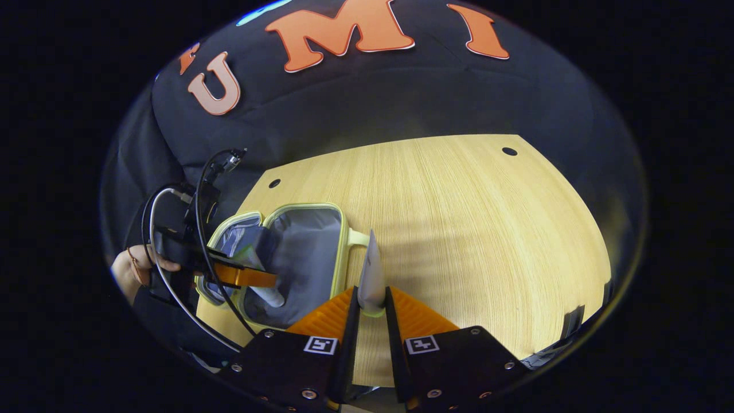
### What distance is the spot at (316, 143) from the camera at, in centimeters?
60.6 cm

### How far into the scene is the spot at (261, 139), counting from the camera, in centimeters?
55.4 cm

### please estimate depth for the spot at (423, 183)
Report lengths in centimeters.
45.2 cm

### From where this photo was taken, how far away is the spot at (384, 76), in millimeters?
379 mm

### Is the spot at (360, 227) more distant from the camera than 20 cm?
yes

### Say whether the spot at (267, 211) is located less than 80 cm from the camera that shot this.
yes

